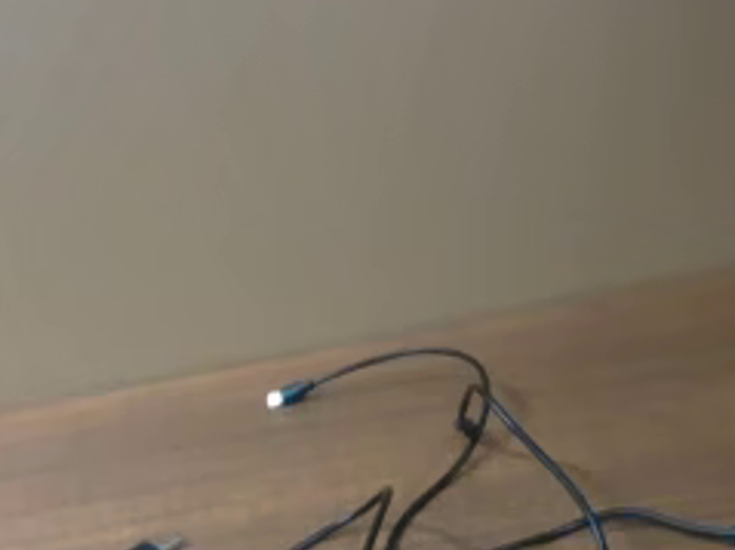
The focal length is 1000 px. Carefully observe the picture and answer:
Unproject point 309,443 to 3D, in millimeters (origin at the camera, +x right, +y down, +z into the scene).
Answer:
(-31, 90, 524)

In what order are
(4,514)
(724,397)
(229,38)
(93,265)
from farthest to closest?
(93,265) → (229,38) → (4,514) → (724,397)

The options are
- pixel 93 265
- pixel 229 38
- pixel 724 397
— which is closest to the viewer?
pixel 724 397

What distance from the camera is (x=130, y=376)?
2.105 feet

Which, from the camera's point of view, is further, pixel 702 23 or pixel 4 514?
pixel 702 23

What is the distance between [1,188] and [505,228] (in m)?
0.303

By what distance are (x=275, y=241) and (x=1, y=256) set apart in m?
0.168

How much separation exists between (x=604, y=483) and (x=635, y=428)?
1.82 inches

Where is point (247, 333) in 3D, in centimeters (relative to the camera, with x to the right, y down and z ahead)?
(-7.7, 3.8, 63.4)

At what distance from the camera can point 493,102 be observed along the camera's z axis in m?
0.586

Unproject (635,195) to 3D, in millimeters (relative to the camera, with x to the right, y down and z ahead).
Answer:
(161, -47, 610)

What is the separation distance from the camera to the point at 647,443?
1.511 feet

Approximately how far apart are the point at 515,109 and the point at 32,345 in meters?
0.333

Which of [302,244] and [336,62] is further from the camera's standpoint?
[302,244]

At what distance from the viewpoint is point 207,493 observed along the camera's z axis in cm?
49.7

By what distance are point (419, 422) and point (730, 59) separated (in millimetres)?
275

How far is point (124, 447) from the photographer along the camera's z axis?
562mm

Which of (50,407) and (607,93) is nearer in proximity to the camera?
(607,93)

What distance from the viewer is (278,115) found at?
58.4cm

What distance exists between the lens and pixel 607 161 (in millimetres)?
601

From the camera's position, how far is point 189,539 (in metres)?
0.464

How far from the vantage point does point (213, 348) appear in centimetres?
63.7

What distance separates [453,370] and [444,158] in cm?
12.6
